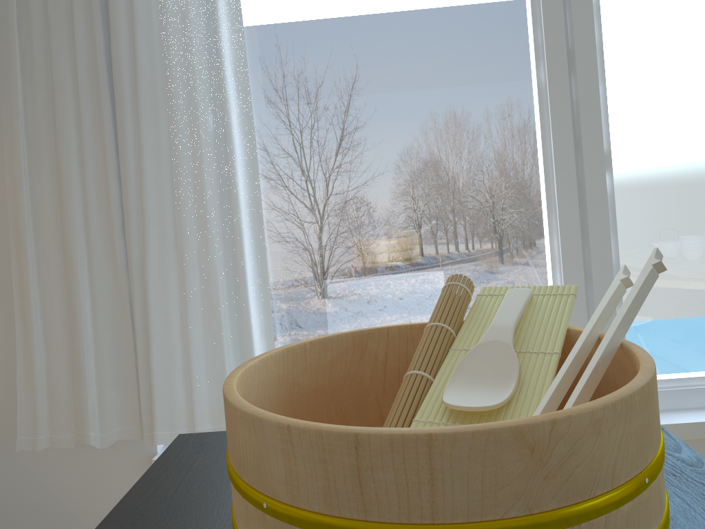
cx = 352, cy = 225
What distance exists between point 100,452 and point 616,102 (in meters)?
1.93

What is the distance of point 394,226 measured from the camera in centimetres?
192

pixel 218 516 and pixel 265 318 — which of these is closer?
pixel 218 516

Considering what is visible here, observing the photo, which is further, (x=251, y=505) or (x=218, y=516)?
(x=218, y=516)

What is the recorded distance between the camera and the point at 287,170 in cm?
193

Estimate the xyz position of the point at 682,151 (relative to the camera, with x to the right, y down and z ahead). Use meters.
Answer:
(1.02, -0.23, 1.88)

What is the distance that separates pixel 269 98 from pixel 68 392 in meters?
1.07

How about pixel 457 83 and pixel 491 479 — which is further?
pixel 457 83

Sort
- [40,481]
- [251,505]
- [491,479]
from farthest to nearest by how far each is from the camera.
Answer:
[40,481] → [251,505] → [491,479]

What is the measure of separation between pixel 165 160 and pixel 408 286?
0.83 meters

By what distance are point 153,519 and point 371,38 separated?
5.28 feet

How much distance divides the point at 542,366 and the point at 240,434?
0.98ft

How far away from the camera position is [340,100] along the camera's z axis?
192 cm

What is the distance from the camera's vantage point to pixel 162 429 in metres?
1.72

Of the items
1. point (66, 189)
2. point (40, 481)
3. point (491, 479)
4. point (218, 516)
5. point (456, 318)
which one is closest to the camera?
point (491, 479)

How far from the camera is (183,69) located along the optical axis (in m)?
1.76

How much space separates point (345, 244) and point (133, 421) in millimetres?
819

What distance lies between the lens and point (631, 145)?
74.4 inches

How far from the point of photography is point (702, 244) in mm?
1888

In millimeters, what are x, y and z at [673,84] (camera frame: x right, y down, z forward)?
(992, -437, 1882)

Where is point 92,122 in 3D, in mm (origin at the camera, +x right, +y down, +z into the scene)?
(-765, -303, 1794)

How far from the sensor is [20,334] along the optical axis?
5.94ft

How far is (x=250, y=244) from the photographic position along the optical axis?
1.80 m
